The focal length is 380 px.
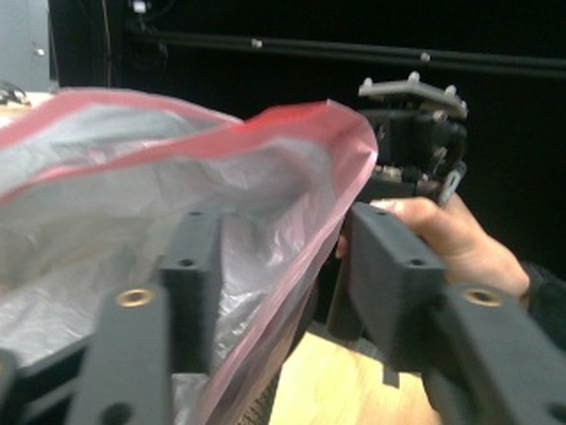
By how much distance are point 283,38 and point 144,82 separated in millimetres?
598

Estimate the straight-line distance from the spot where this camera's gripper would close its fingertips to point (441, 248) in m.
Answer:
0.144

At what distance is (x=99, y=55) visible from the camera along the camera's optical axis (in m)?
1.300

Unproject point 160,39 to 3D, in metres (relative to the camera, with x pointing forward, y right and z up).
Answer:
(1.341, -0.444, 0.624)

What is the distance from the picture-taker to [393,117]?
0.733ft

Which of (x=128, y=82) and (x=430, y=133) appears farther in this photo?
(x=128, y=82)

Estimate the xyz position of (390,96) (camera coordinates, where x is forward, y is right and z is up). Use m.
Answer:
(0.233, 0.063, 0.069)

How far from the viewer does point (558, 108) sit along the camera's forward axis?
915 millimetres

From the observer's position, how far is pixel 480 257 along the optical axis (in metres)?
0.225

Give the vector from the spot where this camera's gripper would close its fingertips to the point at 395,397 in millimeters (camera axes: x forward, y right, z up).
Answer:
(378, 139, -224)

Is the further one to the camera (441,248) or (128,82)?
(128,82)

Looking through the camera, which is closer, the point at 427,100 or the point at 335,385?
the point at 427,100

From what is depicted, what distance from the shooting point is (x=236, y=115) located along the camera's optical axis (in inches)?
52.29

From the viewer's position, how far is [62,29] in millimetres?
1180

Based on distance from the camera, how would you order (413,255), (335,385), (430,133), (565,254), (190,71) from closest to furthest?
1. (413,255)
2. (430,133)
3. (335,385)
4. (565,254)
5. (190,71)

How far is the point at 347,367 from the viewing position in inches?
20.83

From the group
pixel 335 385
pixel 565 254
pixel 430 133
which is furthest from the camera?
pixel 565 254

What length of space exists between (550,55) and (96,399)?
3.706 ft

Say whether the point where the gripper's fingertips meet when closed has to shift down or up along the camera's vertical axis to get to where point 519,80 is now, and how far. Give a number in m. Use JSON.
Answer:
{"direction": "up", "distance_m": 0.310}

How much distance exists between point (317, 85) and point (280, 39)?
7.09 inches

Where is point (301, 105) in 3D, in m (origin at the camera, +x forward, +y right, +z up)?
(1.206, 0.056, 0.334)

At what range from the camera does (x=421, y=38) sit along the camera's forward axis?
3.316 feet

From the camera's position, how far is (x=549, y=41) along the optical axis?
2.982 feet

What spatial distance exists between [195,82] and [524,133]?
1.016 meters

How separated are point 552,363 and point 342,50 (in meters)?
1.137

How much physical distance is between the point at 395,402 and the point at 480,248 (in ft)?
1.097

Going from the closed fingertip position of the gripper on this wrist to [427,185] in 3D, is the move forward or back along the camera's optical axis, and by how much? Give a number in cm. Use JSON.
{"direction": "forward", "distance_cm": 11.8}
